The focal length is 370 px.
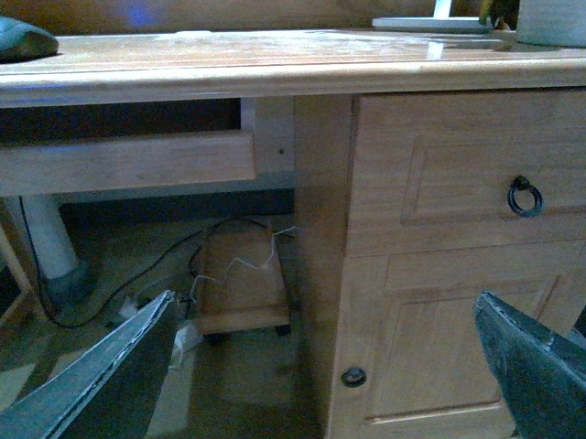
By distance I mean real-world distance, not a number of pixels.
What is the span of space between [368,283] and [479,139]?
0.217 meters

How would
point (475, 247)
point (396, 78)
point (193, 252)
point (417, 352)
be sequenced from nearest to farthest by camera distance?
point (396, 78) < point (475, 247) < point (417, 352) < point (193, 252)

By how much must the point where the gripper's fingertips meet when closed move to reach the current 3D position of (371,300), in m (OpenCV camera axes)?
(0.098, 0.082, 0.397)

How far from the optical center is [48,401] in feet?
0.205

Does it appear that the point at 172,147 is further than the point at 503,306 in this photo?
Yes

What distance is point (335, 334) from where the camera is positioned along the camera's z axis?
539 millimetres

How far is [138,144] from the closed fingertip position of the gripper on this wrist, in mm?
289

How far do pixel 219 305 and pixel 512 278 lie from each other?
0.672 m

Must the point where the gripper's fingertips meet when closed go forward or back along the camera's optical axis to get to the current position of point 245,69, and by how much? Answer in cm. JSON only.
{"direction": "forward", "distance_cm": 20.2}

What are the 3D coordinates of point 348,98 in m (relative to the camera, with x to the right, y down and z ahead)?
(0.055, -0.126, 0.365)

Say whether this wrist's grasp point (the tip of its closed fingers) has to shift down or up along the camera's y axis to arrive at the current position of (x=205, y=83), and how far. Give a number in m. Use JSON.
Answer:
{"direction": "up", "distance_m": 0.138}

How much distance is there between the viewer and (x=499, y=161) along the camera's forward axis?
38.9 centimetres

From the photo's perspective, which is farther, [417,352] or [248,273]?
[248,273]

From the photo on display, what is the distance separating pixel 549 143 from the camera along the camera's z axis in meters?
0.382

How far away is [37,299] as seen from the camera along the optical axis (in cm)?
108.8

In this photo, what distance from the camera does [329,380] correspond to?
610mm

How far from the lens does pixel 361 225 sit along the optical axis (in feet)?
1.385

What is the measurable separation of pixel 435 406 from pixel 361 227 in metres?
0.427

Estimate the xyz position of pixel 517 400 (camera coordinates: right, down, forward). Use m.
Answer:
(0.053, 0.041, 0.085)

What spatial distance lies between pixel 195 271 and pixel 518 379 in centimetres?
121.8

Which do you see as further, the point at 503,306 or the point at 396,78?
the point at 396,78

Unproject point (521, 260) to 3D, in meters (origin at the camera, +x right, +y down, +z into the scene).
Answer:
(0.302, 0.048, 0.479)

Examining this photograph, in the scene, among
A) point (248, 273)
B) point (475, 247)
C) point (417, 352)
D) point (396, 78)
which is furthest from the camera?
point (248, 273)

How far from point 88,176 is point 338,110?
0.873ft

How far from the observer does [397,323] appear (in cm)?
52.7

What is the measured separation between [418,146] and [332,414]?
0.492 m

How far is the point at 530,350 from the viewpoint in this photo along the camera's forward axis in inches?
3.14
